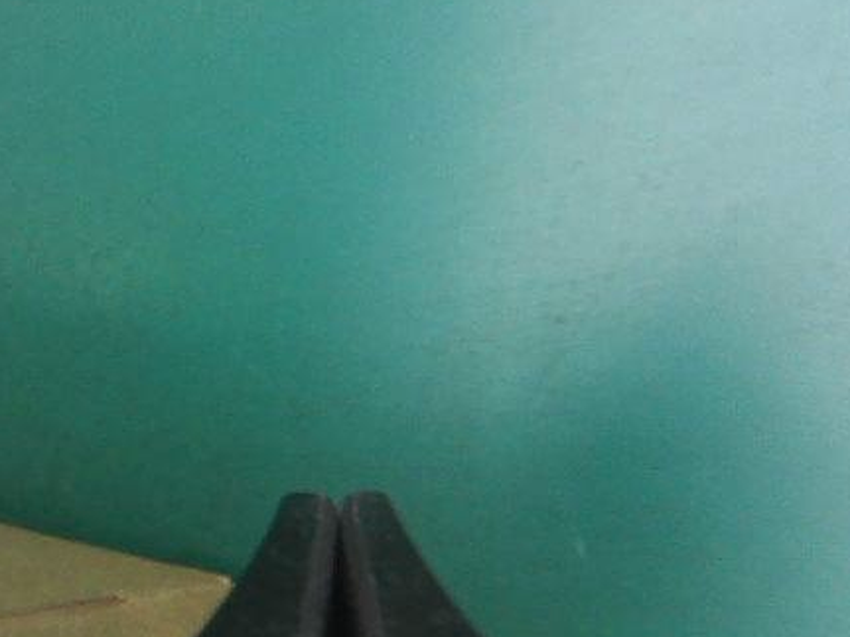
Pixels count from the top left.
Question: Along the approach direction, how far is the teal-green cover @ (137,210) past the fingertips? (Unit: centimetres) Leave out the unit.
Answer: 17.8

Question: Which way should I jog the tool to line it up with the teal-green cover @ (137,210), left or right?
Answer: left

